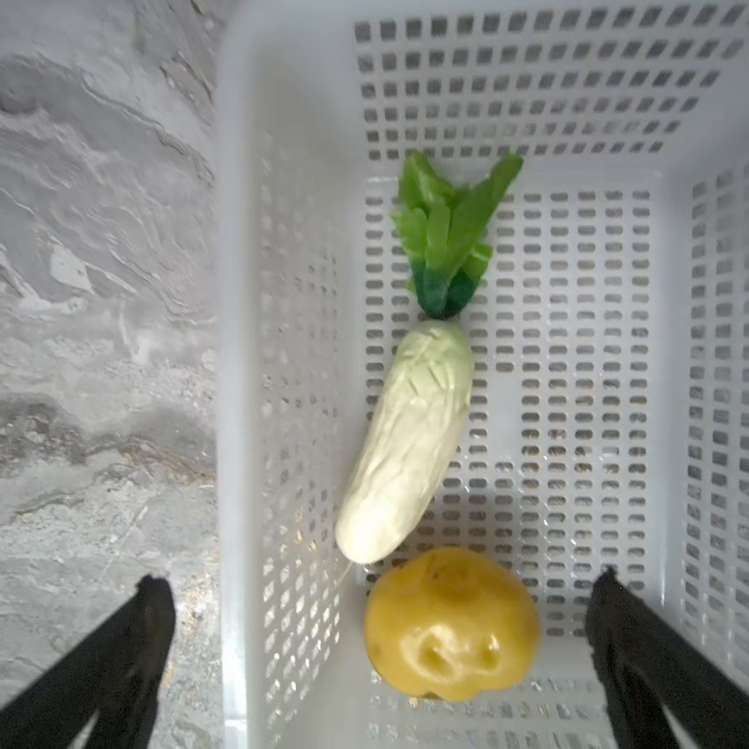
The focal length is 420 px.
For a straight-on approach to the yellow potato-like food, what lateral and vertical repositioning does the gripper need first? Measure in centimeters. 3.6 cm to the right; 10.7 cm down
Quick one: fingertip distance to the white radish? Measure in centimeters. 11.8 cm
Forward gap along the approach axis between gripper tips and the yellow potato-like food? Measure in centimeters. 7.0 cm
